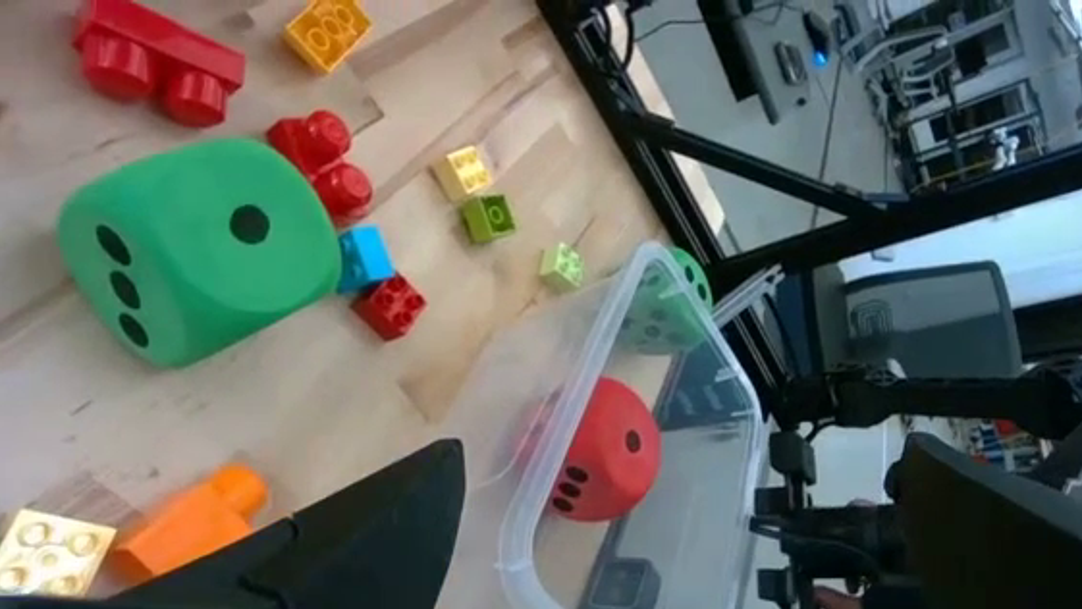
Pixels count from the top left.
In real life, the one that is shorter in length out of the red block at <390, 307> and the green die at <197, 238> is the red block.
To place the green die at the red block at <390, 307>, the robot would have to move it horizontally to the right in the image.
Pushing the red block at <390, 307> to the green die moves it, in depth from the camera, closer
